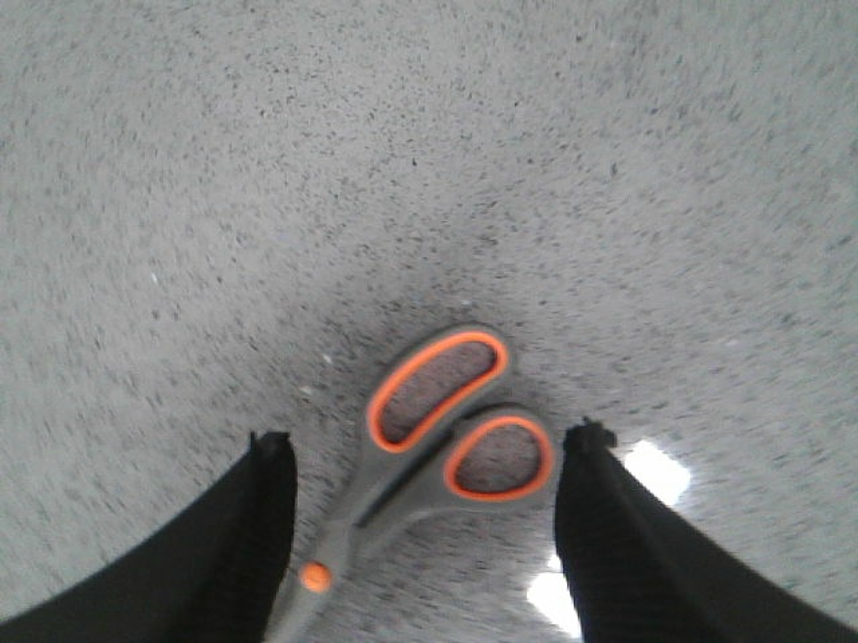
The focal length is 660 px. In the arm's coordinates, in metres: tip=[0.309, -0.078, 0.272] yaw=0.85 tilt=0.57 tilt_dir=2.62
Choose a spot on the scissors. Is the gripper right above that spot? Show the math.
Scissors: at (437, 437)
Where the gripper would land: (463, 454)
Offset right in the image ≈ -0.011 m
Offset up in the image ≈ 0.006 m
Image right, in the arm's axes = (cos(yaw), sin(yaw)) = (cos(0.85), sin(0.85)) = (0.660, 0.751)
Image up, in the arm's axes = (-sin(yaw), cos(yaw)) = (-0.751, 0.660)
Move = offset right · image right + offset up · image up = -0.011 · (0.660, 0.751) + 0.006 · (-0.751, 0.660) = (-0.012, -0.004) m
Goal = tip + move = (0.309, -0.078) + (-0.012, -0.004) = (0.297, -0.082) m
Length of the move = √((-0.012)² + (-0.004)²) = 0.013 m
Lined up (within 0.02 m)? 0.013 < 0.02, so yes
